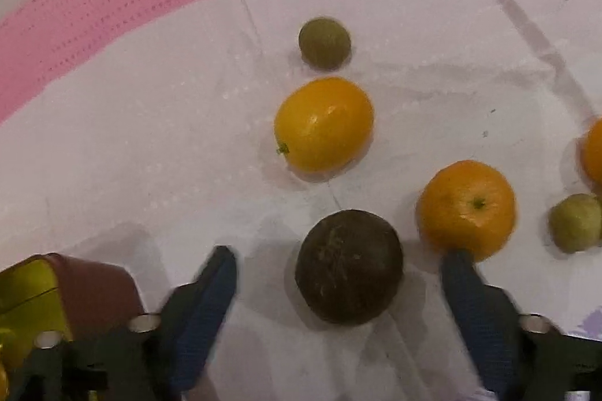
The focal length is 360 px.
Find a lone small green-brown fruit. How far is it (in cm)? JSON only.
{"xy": [324, 43], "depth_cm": 15.5}
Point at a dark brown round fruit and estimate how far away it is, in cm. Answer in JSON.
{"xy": [349, 267], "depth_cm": 11.0}
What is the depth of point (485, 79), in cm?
16.4
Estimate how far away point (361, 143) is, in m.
0.140
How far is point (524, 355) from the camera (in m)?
0.065
